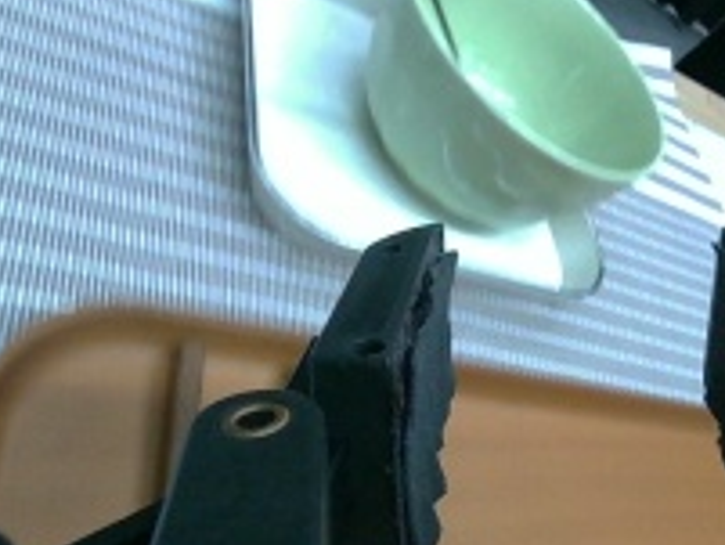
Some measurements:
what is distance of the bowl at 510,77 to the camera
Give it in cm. That's 33.7cm.
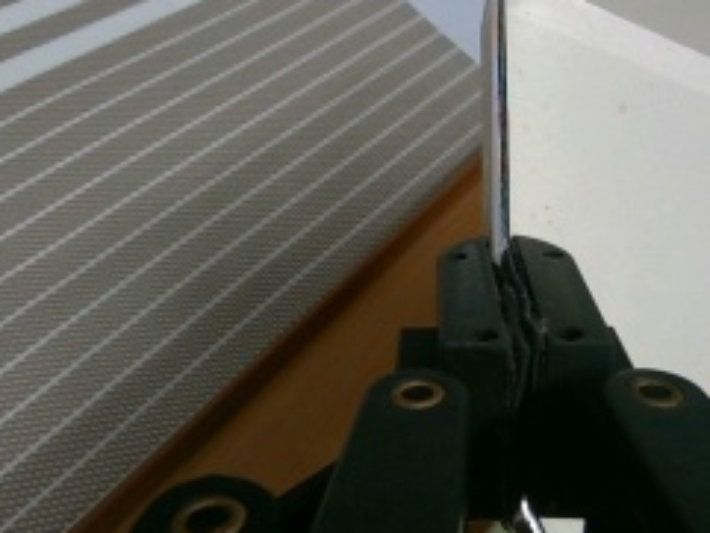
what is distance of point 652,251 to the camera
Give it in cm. That's 15.2cm.
